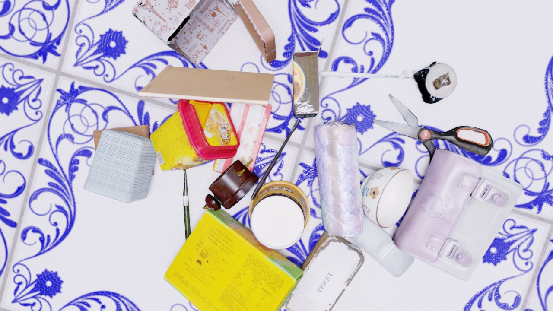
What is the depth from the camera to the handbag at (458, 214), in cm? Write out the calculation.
Opposite edges: (481, 164), (432, 264)
Actual size across the view ≈ 19.8 cm
Size in pixels = √((481 - 432)² + (264 - 164)²) = 111 px
Focal length ≈ 400 px
Depth = focal length × actual size / size in pixels = 400 × 19.8 / 111 = 71.4 cm
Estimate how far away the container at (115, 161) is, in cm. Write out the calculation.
Opposite edges: (133, 134), (112, 198)
Actual size across the view ≈ 12.4 cm
Size in pixels = √((133 - 112)² + (198 - 134)²) = 67 px
Depth = focal length × actual size / size in pixels = 400 × 12.4 / 67 = 74.0 cm
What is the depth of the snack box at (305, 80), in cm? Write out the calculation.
Opposite edges: (307, 51), (304, 118)
Actual size across the view ≈ 11.9 cm
Size in pixels = √((307 - 304)² + (118 - 51)²) = 67 px
Depth = focal length × actual size / size in pixels = 400 × 11.9 / 67 = 71.0 cm
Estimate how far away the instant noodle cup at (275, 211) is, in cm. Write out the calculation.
Opposite edges: (278, 180), (278, 250)
Actual size across the view ≈ 12.5 cm
Size in pixels = 250 - 180 = 70 px
Depth = focal length × actual size / size in pixels = 400 × 12.5 / 70 = 71.4 cm
